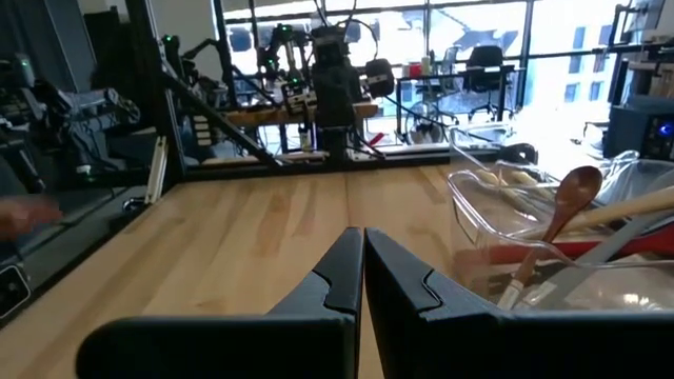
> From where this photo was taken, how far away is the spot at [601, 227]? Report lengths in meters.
It's about 0.341 m away.
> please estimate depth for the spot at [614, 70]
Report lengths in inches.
139.8 in from the camera.
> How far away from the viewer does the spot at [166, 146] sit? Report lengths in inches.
About 28.4 in.
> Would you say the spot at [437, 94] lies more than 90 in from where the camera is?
Yes
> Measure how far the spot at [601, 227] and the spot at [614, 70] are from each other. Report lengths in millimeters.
Close to 4352 mm.
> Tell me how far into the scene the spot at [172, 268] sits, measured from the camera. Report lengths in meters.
The spot at [172, 268] sits about 0.438 m away.
